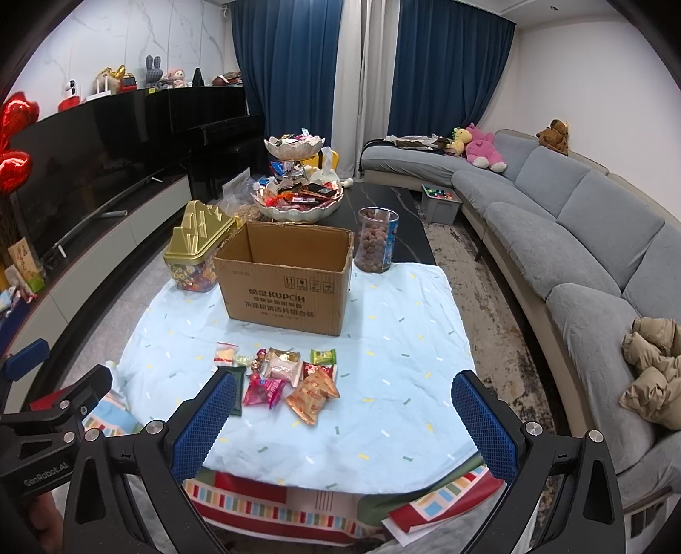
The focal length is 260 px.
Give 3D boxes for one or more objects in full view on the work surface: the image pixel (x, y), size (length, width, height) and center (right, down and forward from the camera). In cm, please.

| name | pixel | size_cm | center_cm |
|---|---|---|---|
| orange snack packet | [308, 399] | [7.2, 6.0, 4.0] | [-4.0, 17.9, 36.5] |
| pink candy wrapper | [270, 391] | [6.0, 4.7, 3.2] | [-12.1, 17.8, 36.9] |

